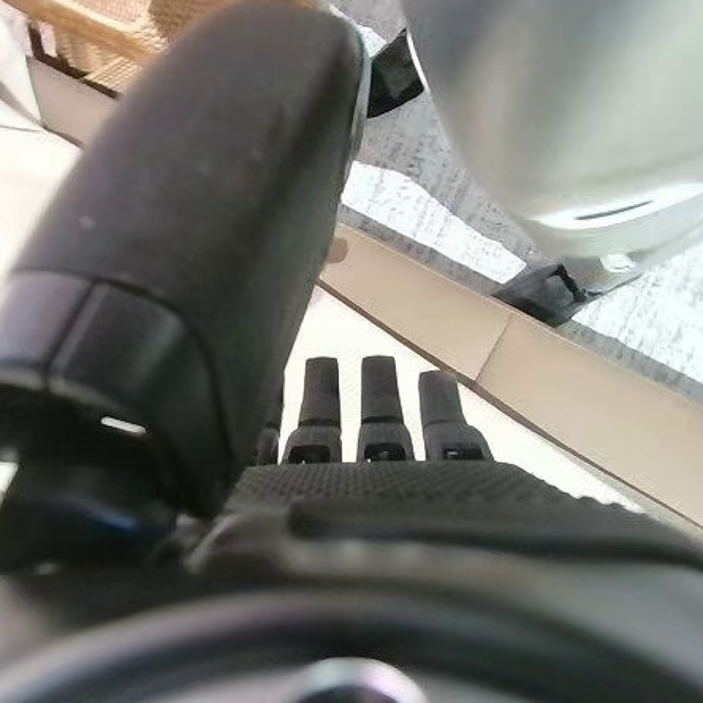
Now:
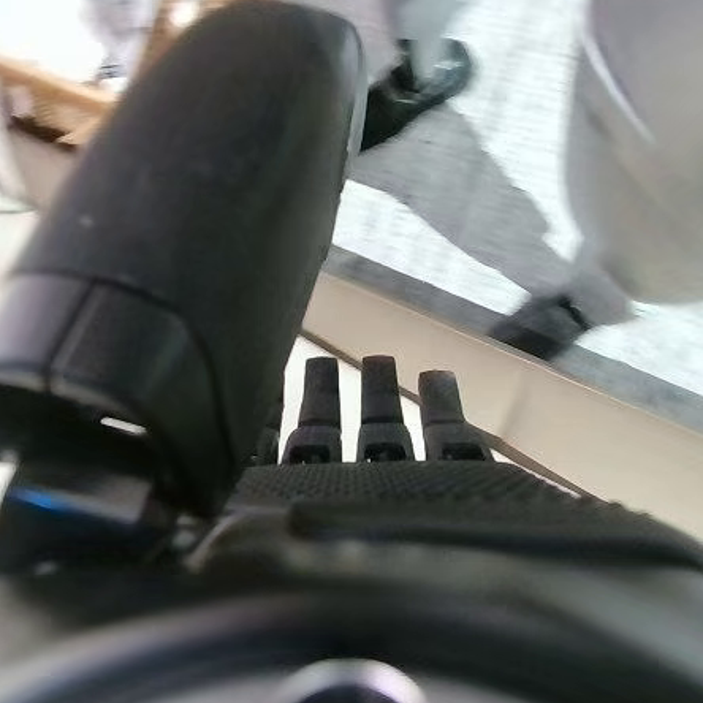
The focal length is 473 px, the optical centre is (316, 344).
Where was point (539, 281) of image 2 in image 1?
[536, 252]
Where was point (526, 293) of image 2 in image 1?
[524, 264]
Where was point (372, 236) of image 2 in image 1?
[379, 198]
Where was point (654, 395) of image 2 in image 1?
[646, 375]
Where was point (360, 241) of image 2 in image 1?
[366, 202]
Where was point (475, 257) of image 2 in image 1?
[479, 225]
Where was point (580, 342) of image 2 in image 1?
[575, 316]
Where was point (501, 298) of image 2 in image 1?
[499, 267]
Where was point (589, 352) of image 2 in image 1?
[584, 327]
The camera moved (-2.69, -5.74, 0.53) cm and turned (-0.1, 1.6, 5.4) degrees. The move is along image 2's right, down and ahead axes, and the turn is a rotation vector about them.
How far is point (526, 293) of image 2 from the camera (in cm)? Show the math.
Same point in image 1: (524, 264)
Lens distortion: small
With the camera's turn undone = (524, 264) rotated by (0.1, -1.6, -5.4) degrees = (500, 246)
Parallax in y = 246 - 293 = -47 px
Pixels from centre = 246 - 344 = -98 px
Depth = (focal length · move down - pixels from centre · move ahead) / parallax = (473 · (-5.74) - (-98) · 0.53) / (-47) = (-2715.02 - (-51.94)) / (-47) = -2663.08 / (-47) = 56.7 cm
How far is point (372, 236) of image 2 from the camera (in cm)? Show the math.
Same point in image 1: (379, 198)
Lens distortion: small
With the camera's turn undone = (379, 198) rotated by (0.1, -1.6, -5.4) degrees = (352, 193)
Parallax in y = 193 - 236 = -43 px
Pixels from centre = 193 - 344 = -151 px
Depth = (focal length · move down - pixels from centre · move ahead) / parallax = (473 · (-5.74) - (-151) · 0.53) / (-43) = (-2715.02 - (-80.03)) / (-43) = -2634.99 / (-43) = 61.3 cm
